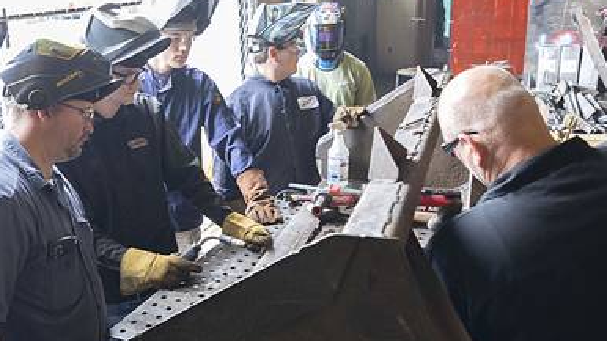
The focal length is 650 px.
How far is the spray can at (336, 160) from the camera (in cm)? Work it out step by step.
Edges: (339, 129), (334, 184)
Actual span ~ 19.9 cm
Span in pixels = sqrt((339 - 334)**2 + (184 - 129)**2) = 55 px
Depth = focal length * actual span / span in pixels = 650 * 19.9 / 55 = 235.2 cm
